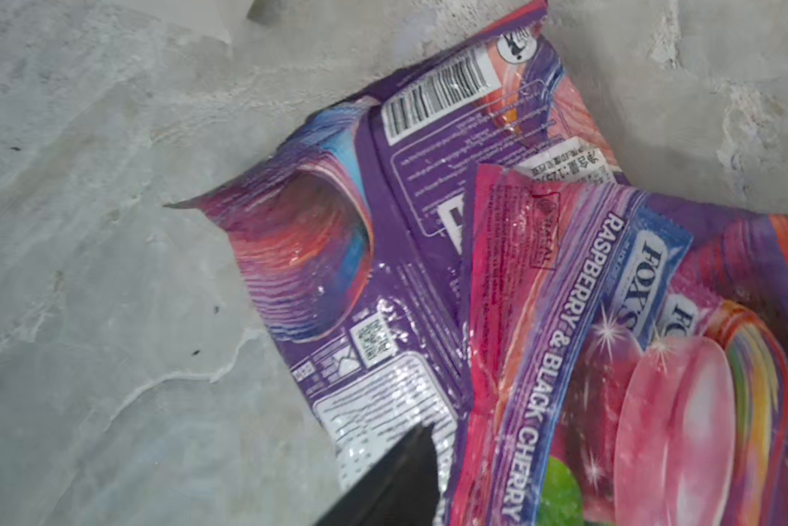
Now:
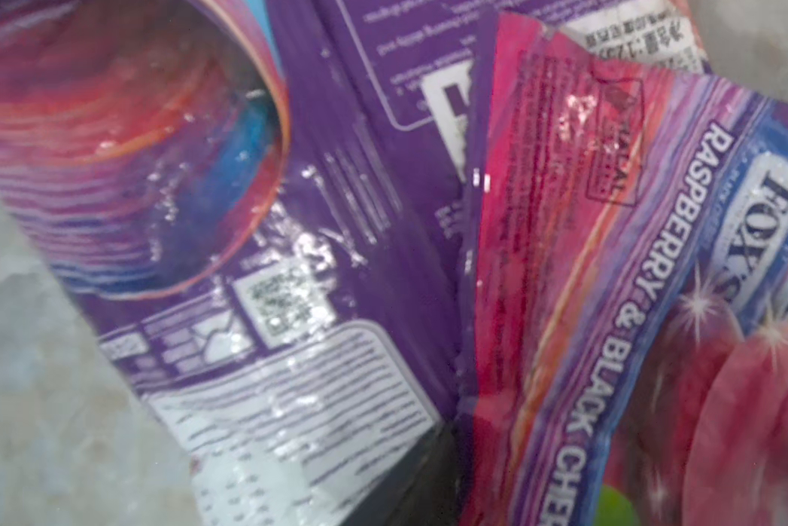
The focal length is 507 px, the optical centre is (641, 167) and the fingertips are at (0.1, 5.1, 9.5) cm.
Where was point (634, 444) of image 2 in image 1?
[573, 432]
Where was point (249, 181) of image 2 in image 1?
[356, 271]
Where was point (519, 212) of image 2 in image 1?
[494, 279]
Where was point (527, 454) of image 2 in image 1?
[500, 433]
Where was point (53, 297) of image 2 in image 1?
[268, 352]
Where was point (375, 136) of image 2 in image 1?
[415, 241]
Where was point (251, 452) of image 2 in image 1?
[367, 437]
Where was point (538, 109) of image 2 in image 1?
[503, 216]
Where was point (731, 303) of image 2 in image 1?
[632, 330]
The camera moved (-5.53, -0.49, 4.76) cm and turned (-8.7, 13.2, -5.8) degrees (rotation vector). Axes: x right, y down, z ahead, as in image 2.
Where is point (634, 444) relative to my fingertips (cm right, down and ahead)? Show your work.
Match in image 1: (573, 432)
Lens distortion: small
Corrected for the turn = (573, 432) rotated by (8.7, -13.2, 5.8) degrees = (433, 340)
Disparity in x = 433 - 634 = -201 px
Pixels from centre = 433 - 641 = -208 px
Depth = (focal length × move right - pixels from centre × move ahead) / disparity = (507 × (-5.53) - (-208) × 4.76) / (-201) = (-2803.71 - (-990.08)) / (-201) = -1813.63 / (-201) = 9.0 cm
Right of the camera ≈ -0.1 cm
Down from the camera ≈ 4.6 cm
From the fingertips = (right, down, depth) - fingertips = (-0.1, 4.6, 9.0) - (0.1, 5.1, 9.5) = (-0.2, -0.5, -0.5) cm
Between the fingers? yes
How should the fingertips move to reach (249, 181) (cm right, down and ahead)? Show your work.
Match in image 1: (356, 271)
Lens distortion: small
Corrected for the turn = (356, 271) rotated by (8.7, -13.2, 5.8) degrees = (176, 164)
Disparity in x = 176 - 249 = -73 px
Pixels from centre = 176 - 641 = -465 px
Depth = (focal length × move right - pixels from centre × move ahead) / disparity = (507 × (-5.53) - (-465) × 4.76) / (-73) = (-2803.71 - (-2213.4)) / (-73) = -590.31 / (-73) = 8.1 cm
Right of the camera = (x - centre x) × depth / focal length = (249 - 641) × 8.1 / 507 = -6.3 cm
Down from the camera = (y - centre y) × depth / focal length = (181 - 167) × 8.1 / 507 = 0.2 cm
From the fingertips = (right, down, depth) - fingertips = (-6.3, 0.2, 8.1) - (0.1, 5.1, 9.5) = (-6.4, -4.9, -1.4) cm
Between the fingers? no
